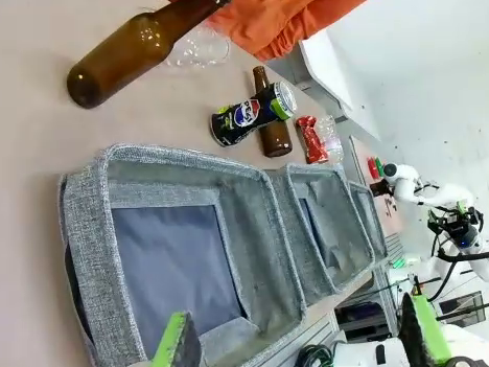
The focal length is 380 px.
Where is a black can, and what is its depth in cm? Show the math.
Position in the image: (234, 122)
Edges: (212, 134), (293, 94)
Apparent size = sqrt((293 - 212)^2 + (134 - 94)^2) = 90 px
Real size ≈ 13.7 cm
Distance = focal length * real size / apparent size = 380 * 13.7 / 90 = 57.8 cm
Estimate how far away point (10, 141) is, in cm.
26.6
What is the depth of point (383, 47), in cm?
286.6
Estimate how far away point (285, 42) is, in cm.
100.1
